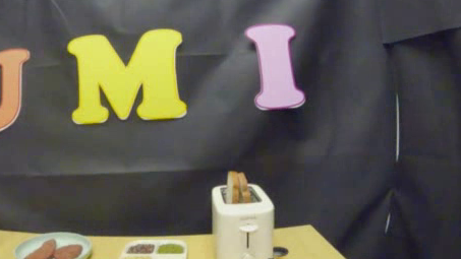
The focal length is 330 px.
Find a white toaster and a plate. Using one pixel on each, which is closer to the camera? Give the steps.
White toaster: pixel (239, 220), depth: about 64.3 cm
Plate: pixel (67, 239), depth: about 82.8 cm
Depths: 64.3 < 82.8
Closer: white toaster
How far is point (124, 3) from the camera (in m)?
0.942
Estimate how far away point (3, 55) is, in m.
0.926
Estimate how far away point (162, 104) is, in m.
0.976
